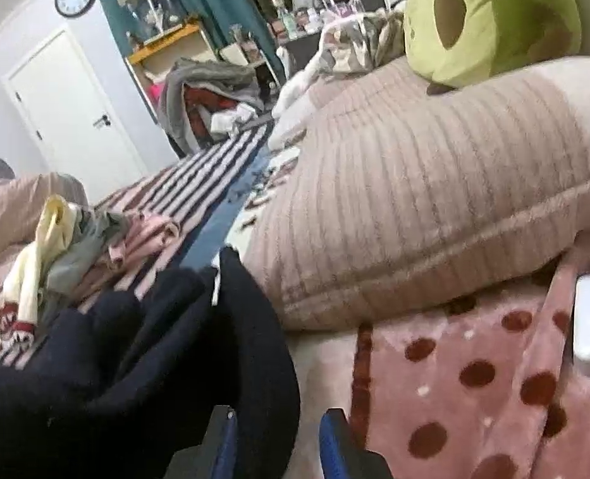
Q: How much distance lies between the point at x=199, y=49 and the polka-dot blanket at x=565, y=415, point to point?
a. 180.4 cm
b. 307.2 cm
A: b. 307.2 cm
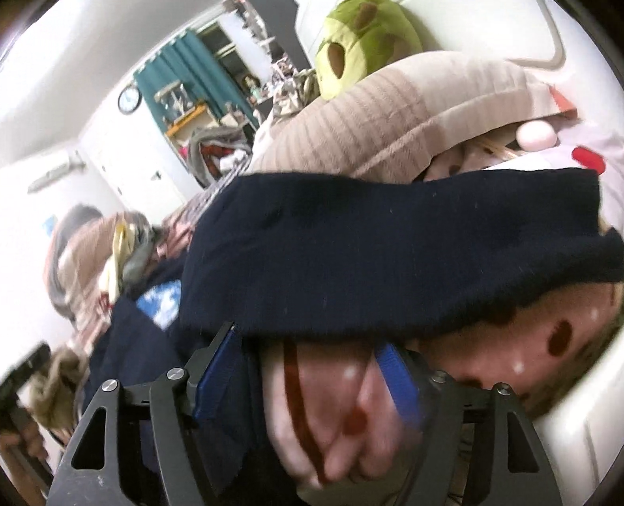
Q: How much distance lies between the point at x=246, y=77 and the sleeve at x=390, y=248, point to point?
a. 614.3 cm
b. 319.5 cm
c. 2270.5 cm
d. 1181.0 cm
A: b. 319.5 cm
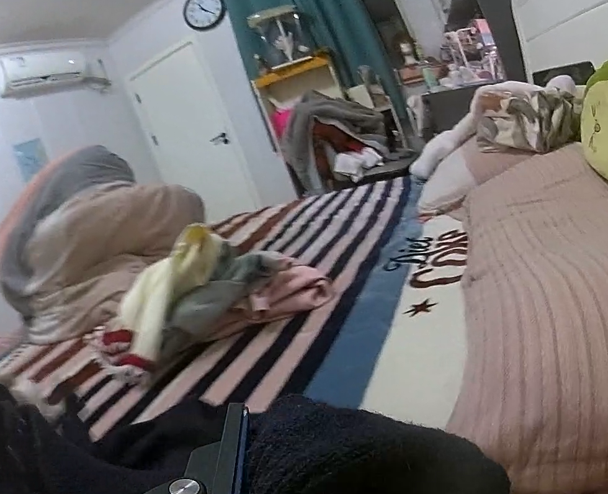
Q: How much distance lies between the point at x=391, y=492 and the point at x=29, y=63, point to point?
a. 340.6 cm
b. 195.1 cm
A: a. 340.6 cm
